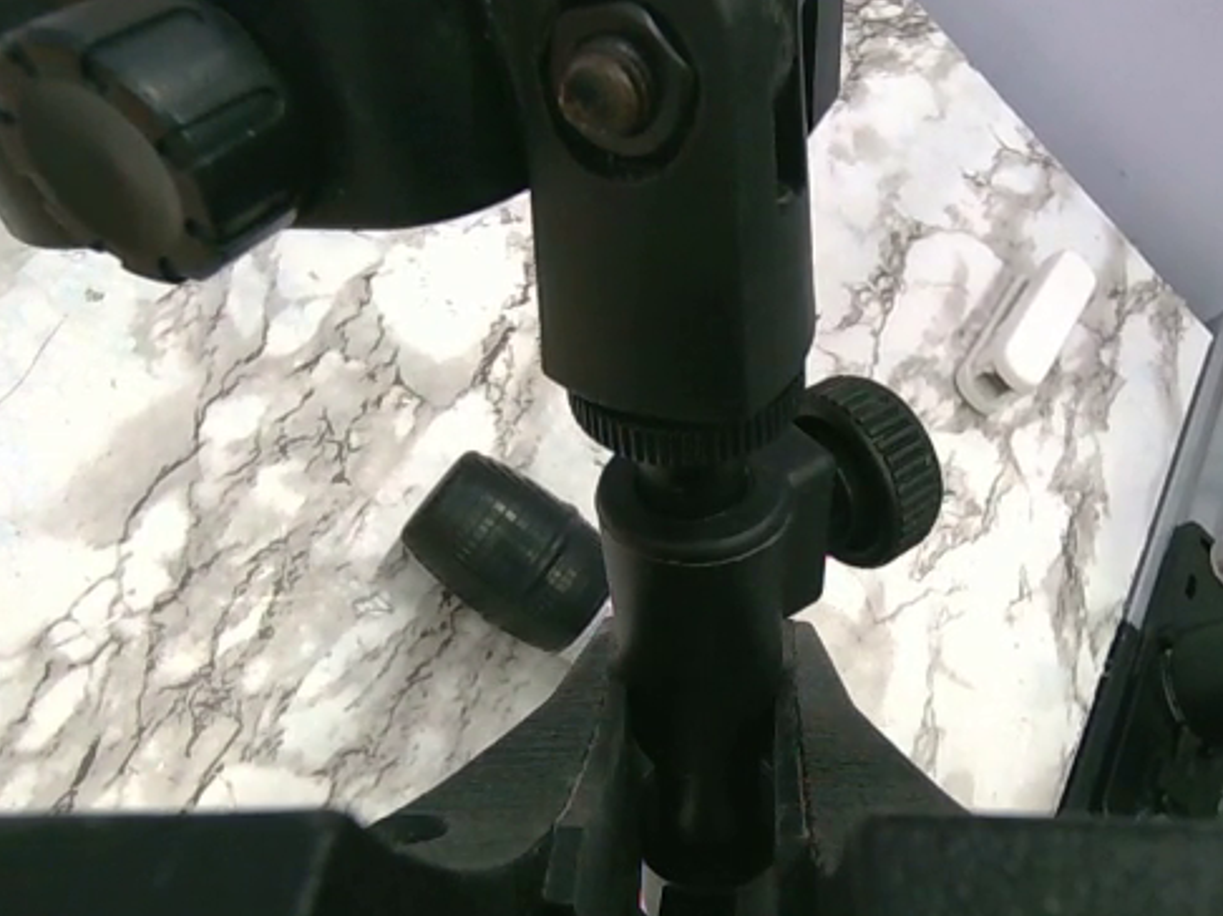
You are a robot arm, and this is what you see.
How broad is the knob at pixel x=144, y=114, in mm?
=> 18 mm
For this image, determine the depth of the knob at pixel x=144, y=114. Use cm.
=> 6.0 cm
